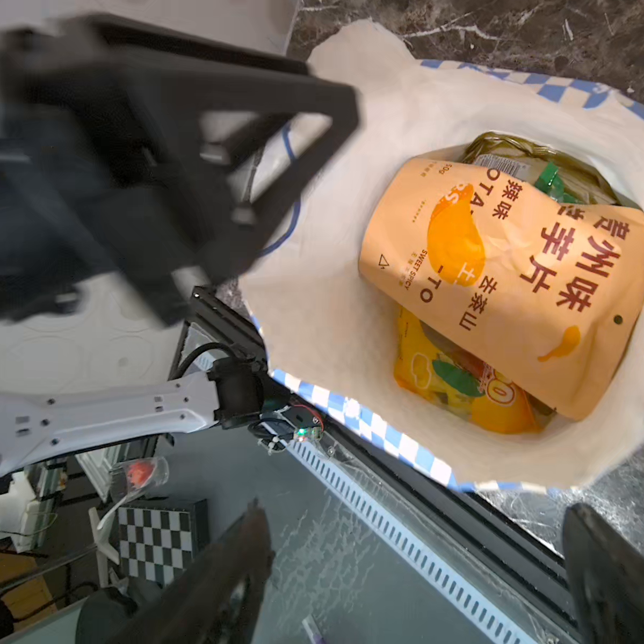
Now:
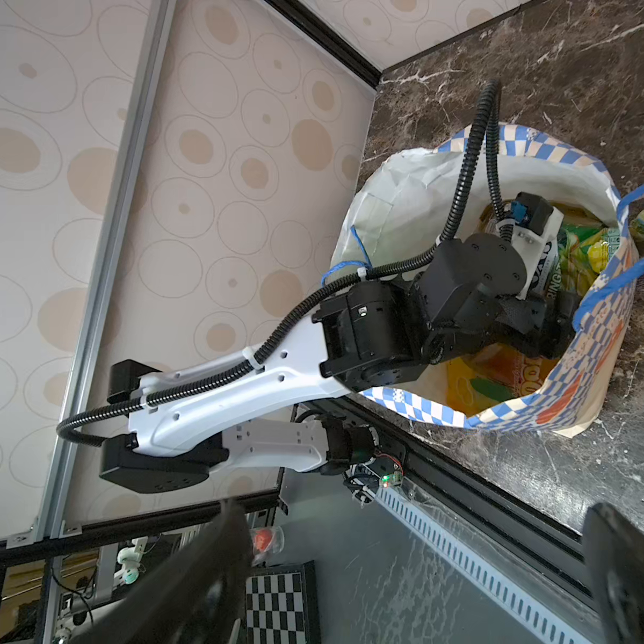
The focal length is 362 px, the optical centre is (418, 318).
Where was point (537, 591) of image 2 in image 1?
[458, 563]
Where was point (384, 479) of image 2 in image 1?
[300, 432]
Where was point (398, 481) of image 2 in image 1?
[317, 437]
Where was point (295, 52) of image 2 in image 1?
out of view
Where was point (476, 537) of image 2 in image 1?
[400, 505]
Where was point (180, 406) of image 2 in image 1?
moved
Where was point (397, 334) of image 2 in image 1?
moved
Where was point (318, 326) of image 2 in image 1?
moved
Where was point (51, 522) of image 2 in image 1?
out of view
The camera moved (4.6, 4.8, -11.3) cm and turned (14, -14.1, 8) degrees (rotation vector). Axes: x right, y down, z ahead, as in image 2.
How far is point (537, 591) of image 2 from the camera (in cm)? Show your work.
Match in image 1: (458, 563)
Lens distortion: small, but non-square pixels can throw off triangulation
Depth by eye ~ 45.4 cm
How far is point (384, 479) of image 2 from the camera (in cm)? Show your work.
Match in image 1: (300, 432)
Lens distortion: small, but non-square pixels can throw off triangulation
Depth by eye ~ 63.5 cm
